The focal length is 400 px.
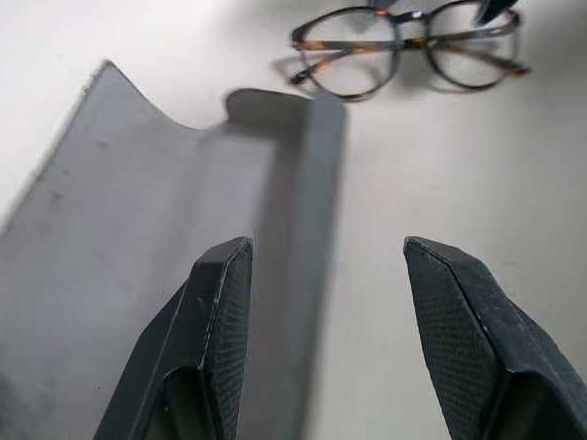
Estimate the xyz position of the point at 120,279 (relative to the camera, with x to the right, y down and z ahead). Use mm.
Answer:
(-68, 23, 155)

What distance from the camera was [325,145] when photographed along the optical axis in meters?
0.186

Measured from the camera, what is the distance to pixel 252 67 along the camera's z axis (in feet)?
0.722

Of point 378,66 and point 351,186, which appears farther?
point 378,66

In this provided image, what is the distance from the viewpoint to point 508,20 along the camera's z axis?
0.226m

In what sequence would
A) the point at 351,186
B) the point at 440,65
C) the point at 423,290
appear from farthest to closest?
the point at 440,65 → the point at 351,186 → the point at 423,290

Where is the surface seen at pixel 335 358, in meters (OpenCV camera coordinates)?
(0.013, 0.044, 0.126)

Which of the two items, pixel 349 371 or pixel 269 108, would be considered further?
pixel 269 108

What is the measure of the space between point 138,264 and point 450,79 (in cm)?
17.9

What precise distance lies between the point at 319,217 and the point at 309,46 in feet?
0.381

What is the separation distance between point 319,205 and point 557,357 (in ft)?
0.379

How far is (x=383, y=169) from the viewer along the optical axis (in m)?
0.179

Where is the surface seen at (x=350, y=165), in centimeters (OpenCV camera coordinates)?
(2.6, -2.5, 18.0)

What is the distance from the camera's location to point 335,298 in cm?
14.2

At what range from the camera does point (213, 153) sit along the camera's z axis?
189mm

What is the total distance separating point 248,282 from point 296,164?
9.2 cm

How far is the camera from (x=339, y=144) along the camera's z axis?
186 mm

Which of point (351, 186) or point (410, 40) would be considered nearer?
point (351, 186)

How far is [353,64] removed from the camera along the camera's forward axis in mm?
216

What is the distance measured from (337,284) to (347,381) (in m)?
0.037

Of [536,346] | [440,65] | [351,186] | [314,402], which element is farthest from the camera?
[440,65]

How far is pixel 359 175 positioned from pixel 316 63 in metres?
0.081

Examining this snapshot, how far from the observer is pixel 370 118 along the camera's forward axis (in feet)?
0.641
